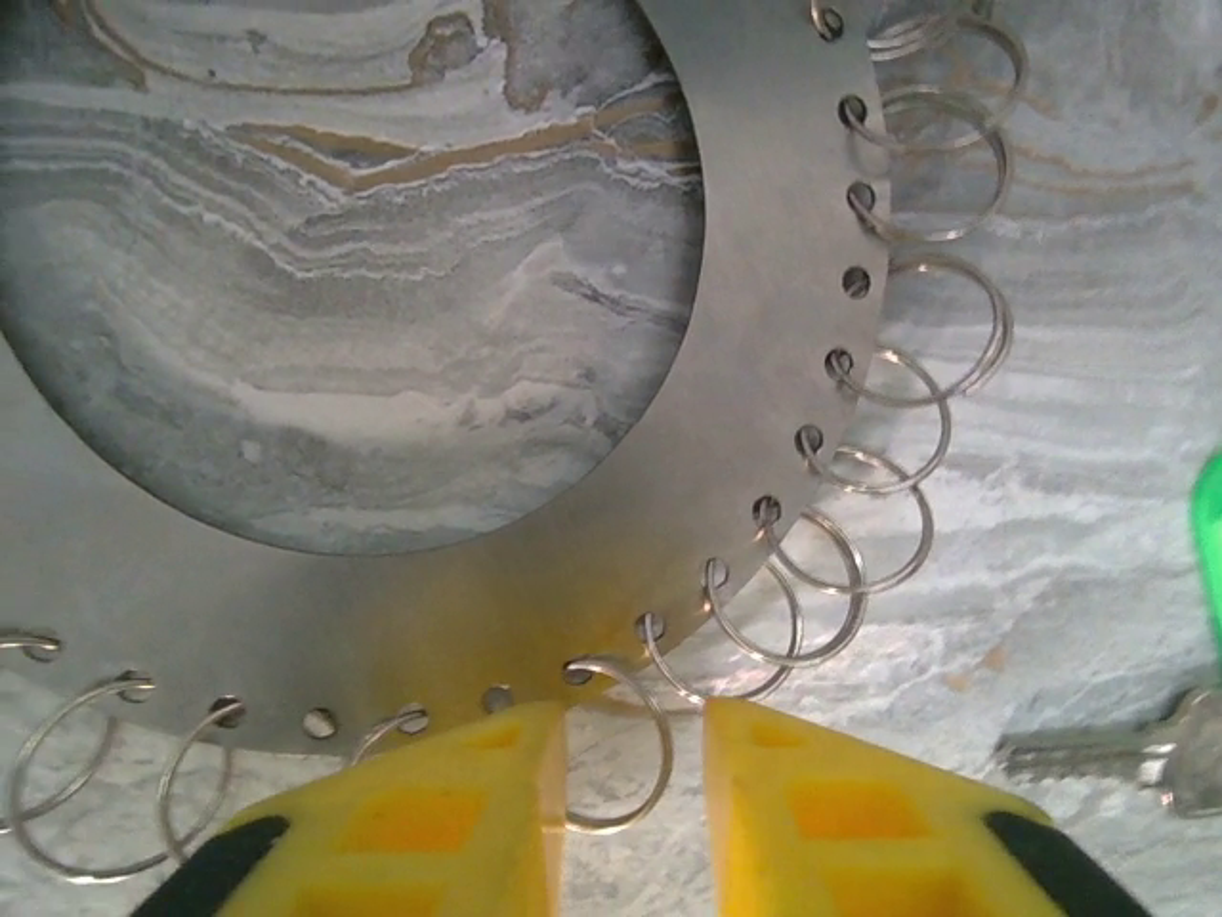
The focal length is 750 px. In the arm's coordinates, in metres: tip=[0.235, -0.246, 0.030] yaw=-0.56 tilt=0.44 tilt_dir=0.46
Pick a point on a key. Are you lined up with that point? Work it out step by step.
Key: pixel (1173, 755)
Where the gripper would land: (607, 699)
Error right in the image ≈ 0.099 m
Error up in the image ≈ -0.019 m
Image right, in the arm's axes = (cos(yaw), sin(yaw)) = (cos(-0.56), sin(-0.56)) = (0.847, -0.531)
Image up, in the arm's axes = (-sin(yaw), cos(yaw)) = (0.531, 0.847)
Move = error right × image right + error up × image up = 0.099 × (0.847, -0.531) + (-0.019) × (0.531, 0.847) = (0.074, -0.069) m
Goal = tip + move = (0.235, -0.246) + (0.074, -0.069) = (0.309, -0.315) m
Distance to move = √(0.074² + (-0.069)²) = 0.101 m
Lined up (within 0.02 m)? 0.101 ≥ 0.02, so no
